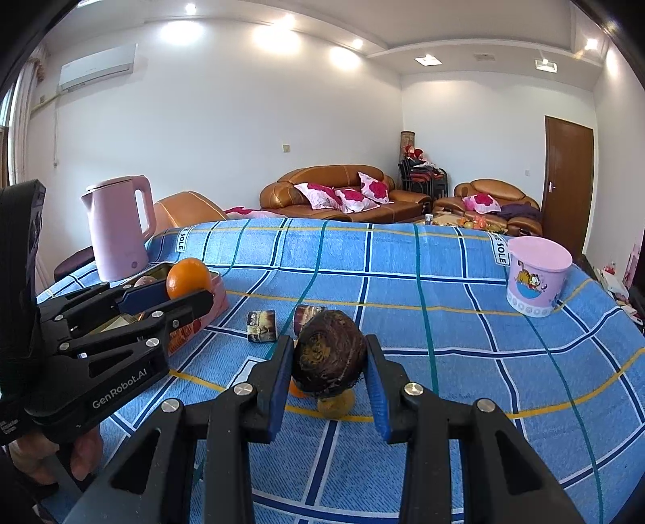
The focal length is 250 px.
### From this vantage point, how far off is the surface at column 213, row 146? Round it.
About 201 centimeters.

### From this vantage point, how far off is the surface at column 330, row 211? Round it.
About 218 centimeters.

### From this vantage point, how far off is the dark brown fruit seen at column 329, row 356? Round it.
About 10 centimeters.

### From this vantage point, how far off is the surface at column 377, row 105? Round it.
About 325 centimeters.

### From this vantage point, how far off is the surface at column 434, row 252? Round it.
About 36 centimeters.

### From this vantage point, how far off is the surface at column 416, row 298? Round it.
About 31 centimeters.

